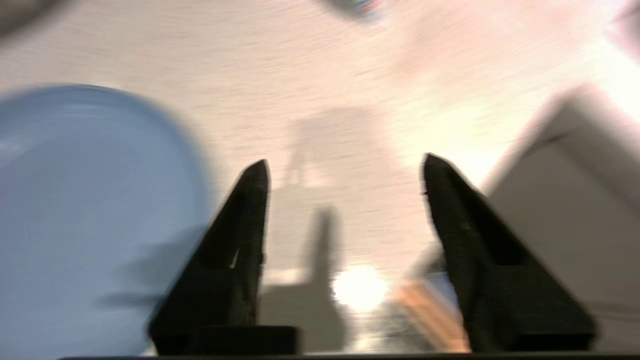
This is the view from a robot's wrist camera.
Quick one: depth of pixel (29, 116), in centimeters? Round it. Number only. 25
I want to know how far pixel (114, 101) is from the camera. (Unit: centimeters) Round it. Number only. 26
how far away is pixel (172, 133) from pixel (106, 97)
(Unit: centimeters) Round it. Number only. 6
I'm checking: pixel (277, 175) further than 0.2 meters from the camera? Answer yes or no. Yes.
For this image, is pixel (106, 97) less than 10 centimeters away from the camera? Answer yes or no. No.
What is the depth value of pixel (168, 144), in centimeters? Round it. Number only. 26
